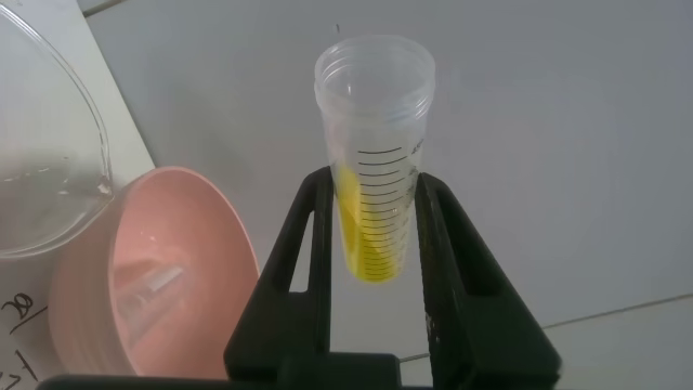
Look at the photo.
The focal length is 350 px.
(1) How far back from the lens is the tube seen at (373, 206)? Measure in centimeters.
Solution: about 12.6cm
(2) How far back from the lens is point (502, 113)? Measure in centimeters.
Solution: about 29.4cm
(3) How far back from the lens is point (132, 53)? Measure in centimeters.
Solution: about 29.2cm
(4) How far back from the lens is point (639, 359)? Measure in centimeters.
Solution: about 36.2cm
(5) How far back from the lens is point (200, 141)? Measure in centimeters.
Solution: about 31.1cm
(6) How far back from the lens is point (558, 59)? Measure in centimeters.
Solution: about 28.0cm
